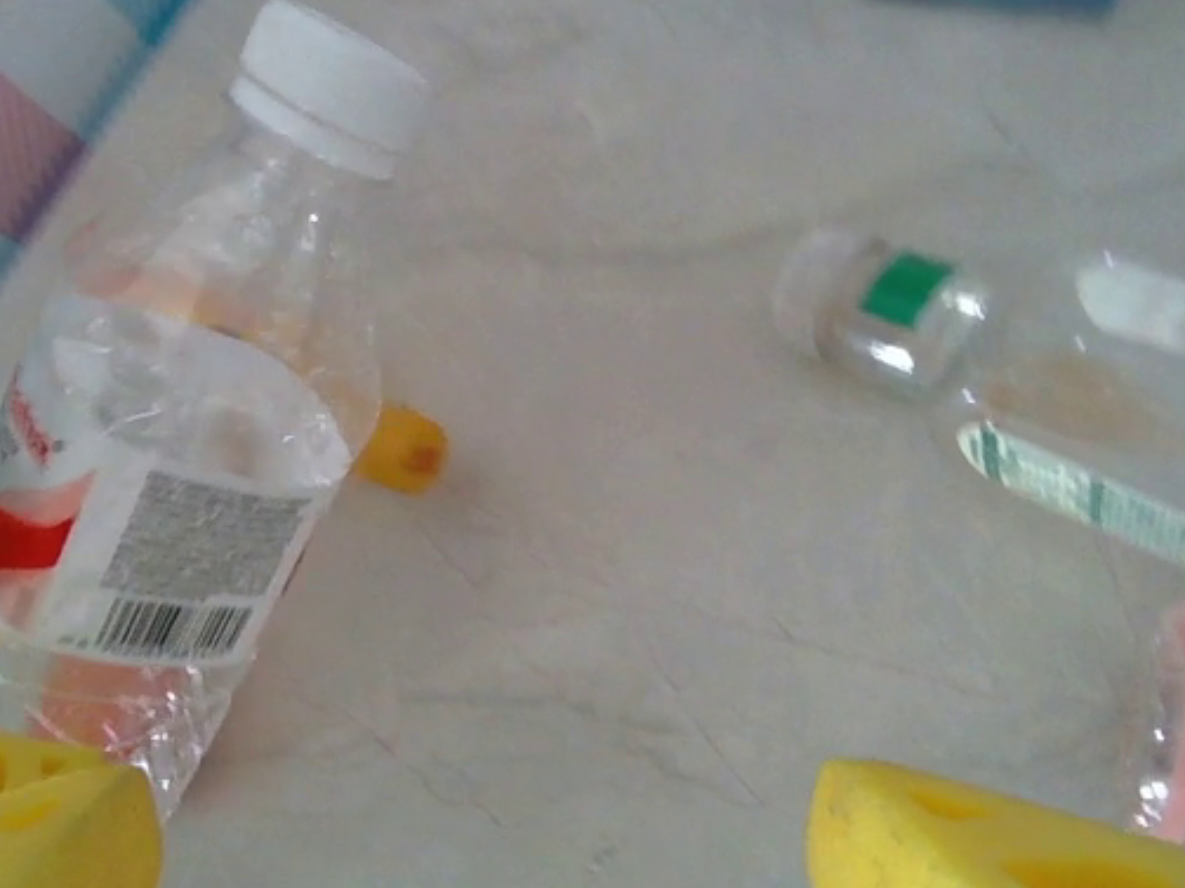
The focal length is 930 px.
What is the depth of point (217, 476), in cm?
16.7
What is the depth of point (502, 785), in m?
0.314
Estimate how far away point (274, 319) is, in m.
0.167
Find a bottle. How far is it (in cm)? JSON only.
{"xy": [184, 422], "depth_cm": 16.3}
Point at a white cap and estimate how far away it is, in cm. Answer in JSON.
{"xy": [316, 81], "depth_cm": 15.2}
